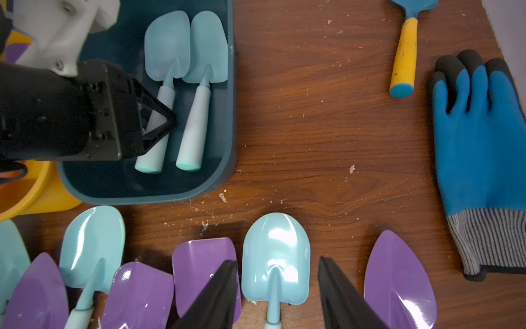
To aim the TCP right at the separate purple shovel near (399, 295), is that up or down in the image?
Go down to aim at the separate purple shovel near (399, 295).
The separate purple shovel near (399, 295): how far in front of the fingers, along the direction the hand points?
It's 5.8 cm.
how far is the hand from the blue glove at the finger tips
29.9 cm.
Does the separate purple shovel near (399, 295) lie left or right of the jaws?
Right.
